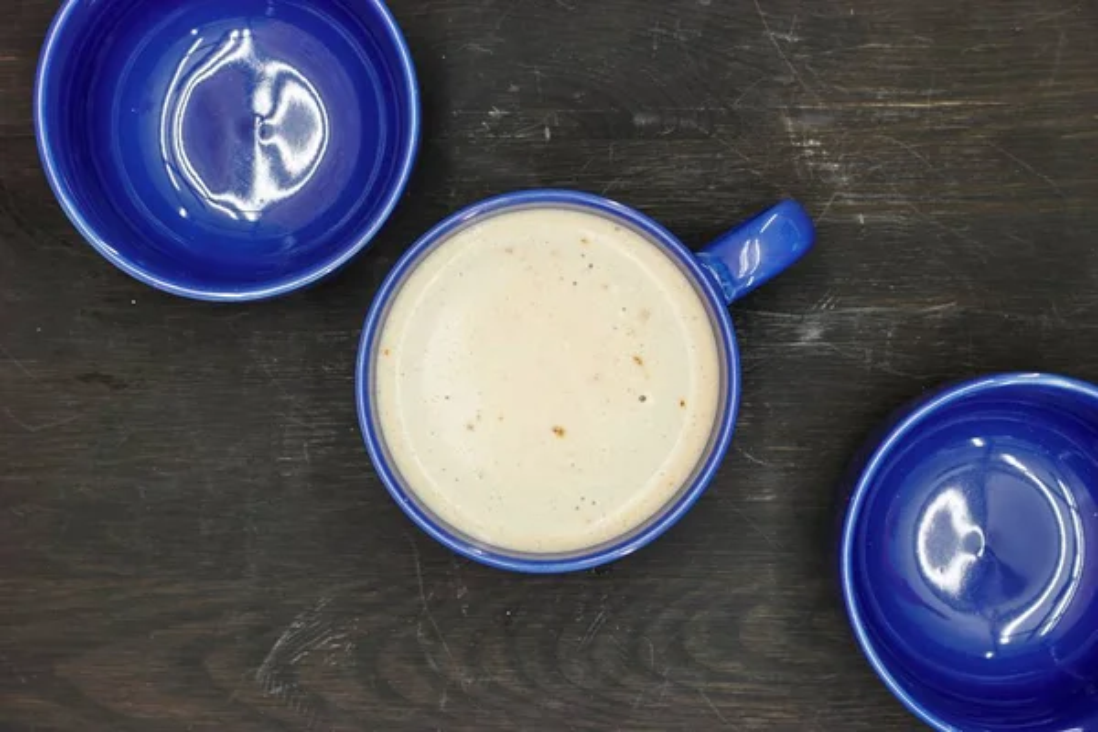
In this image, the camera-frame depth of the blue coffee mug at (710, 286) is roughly 39.0 cm.
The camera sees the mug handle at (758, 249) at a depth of 39.1 cm.
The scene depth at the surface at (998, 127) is 42.3 cm.
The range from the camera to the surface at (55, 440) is 43.1 cm.
